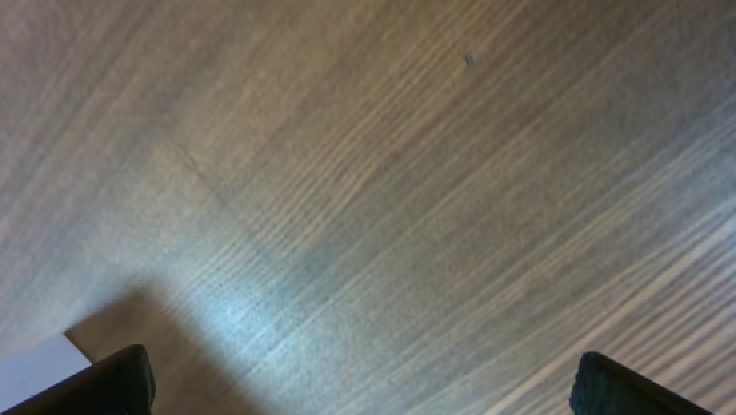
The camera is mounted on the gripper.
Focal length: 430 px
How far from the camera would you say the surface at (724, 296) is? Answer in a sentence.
From the viewpoint of this photo, the surface at (724, 296) is 18.2 centimeters away.
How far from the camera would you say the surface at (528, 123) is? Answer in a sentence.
From the viewpoint of this photo, the surface at (528, 123) is 19.3 centimeters away.
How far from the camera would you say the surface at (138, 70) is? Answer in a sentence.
From the viewpoint of this photo, the surface at (138, 70) is 23.5 centimeters away.
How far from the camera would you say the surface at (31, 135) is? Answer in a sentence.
From the viewpoint of this photo, the surface at (31, 135) is 25.6 centimeters away.
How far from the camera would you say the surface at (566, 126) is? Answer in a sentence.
From the viewpoint of this photo, the surface at (566, 126) is 19.0 centimeters away.
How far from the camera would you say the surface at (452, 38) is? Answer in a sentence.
From the viewpoint of this photo, the surface at (452, 38) is 19.7 centimeters away.
